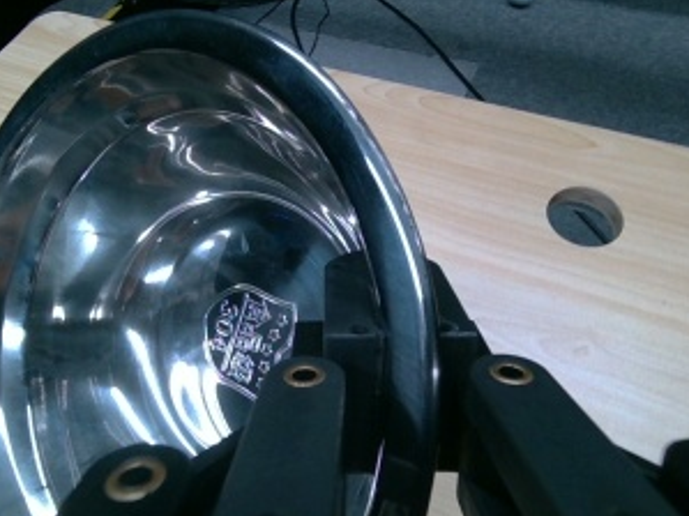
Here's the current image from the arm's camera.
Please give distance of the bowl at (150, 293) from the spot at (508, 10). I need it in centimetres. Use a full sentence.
The straight-line distance between the bowl at (150, 293) and the spot at (508, 10) is 148.6 centimeters.
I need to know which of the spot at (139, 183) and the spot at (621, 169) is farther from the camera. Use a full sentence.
When the spot at (139, 183) and the spot at (621, 169) are compared by camera distance, the farther is the spot at (621, 169).
